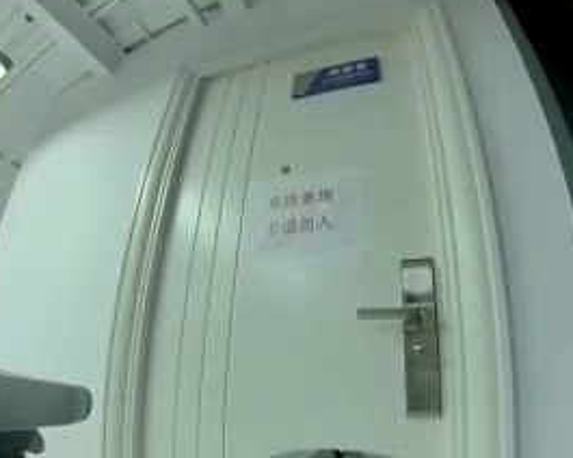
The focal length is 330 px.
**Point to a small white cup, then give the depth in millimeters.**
I don't see a small white cup.

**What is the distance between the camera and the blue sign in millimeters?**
Depth: 1027mm.

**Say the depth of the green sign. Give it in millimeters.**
I can't find the green sign in this picture.

